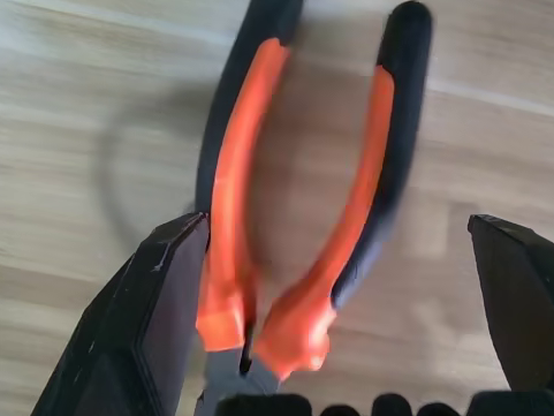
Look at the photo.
Is the pliers at (235, 191) further away from the camera than point (529, 301)?
1. No
2. Yes
2
Is point (518, 316) further away from the camera than point (59, 123)?
1. Yes
2. No
2
Measure point (59, 123) to the pliers at (235, 191), straight line.
1. 5.6 cm
2. 3.9 cm
1
Give the 3D distance separating point (283, 175) and point (85, 13).
1. 4.6 cm
2. 10.9 cm
3. 16.7 cm
4. 7.1 cm
4
